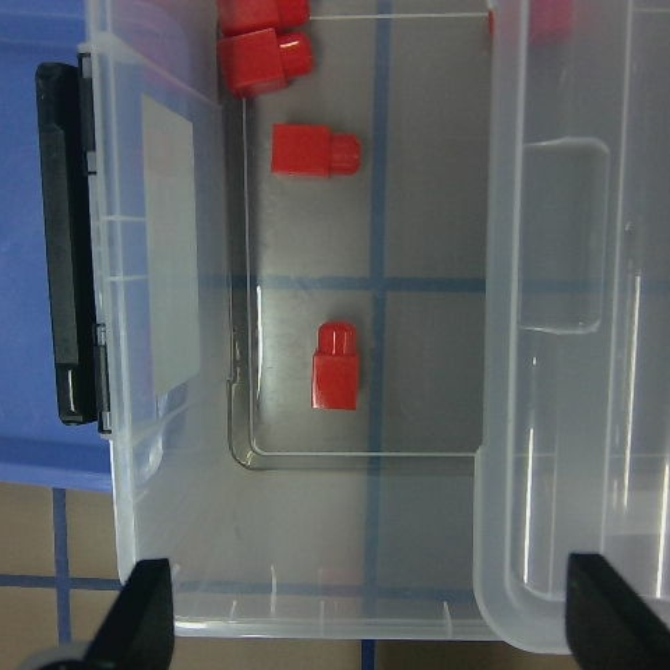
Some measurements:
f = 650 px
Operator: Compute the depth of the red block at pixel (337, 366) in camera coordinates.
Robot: approximately 43.0 cm
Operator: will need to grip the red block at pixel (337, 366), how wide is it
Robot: approximately 3.1 cm
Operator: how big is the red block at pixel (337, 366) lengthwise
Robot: approximately 5.8 cm
